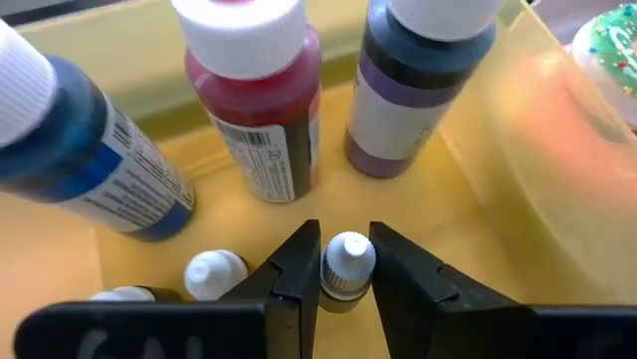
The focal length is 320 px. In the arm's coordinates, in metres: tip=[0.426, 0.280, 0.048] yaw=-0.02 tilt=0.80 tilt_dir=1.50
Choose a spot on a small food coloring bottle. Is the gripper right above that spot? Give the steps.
Small food coloring bottle: pixel (347, 268)
Where the gripper would land: (350, 238)
Offset right in the image ≈ -0.004 m
Offset up in the image ≈ -0.013 m
Image right, in the arm's axes = (cos(yaw), sin(yaw)) = (cos(-0.02), sin(-0.02)) = (1.000, -0.020)
Image up, in the arm's axes = (-sin(yaw), cos(yaw)) = (0.020, 1.000)
Move = offset right · image right + offset up · image up = -0.004 · (1.000, -0.020) + (-0.013) · (0.020, 1.000) = (-0.004, -0.013) m
Goal = tip + move = (0.426, 0.280) + (-0.004, -0.013) = (0.422, 0.267) m
Distance to move = √((-0.004)² + (-0.013)²) = 0.014 m
Lined up (within 0.02 m)? 0.014 < 0.02, so yes
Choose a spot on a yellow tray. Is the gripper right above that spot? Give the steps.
Yellow tray: pixel (518, 170)
Where the gripper would land: (350, 238)
Offset right in the image ≈ 0.067 m
Offset up in the image ≈ 0.028 m
Image right, in the arm's axes = (cos(yaw), sin(yaw)) = (cos(-0.02), sin(-0.02)) = (1.000, -0.020)
Image up, in the arm's axes = (-sin(yaw), cos(yaw)) = (0.020, 1.000)
Move = offset right · image right + offset up · image up = 0.067 · (1.000, -0.020) + 0.028 · (0.020, 1.000) = (0.068, 0.027) m
Goal = tip + move = (0.426, 0.280) + (0.068, 0.027) = (0.494, 0.307) m
Distance to move = √(0.068² + 0.027²) = 0.073 m
Lined up (within 0.02 m)? 0.073 ≥ 0.02, so no
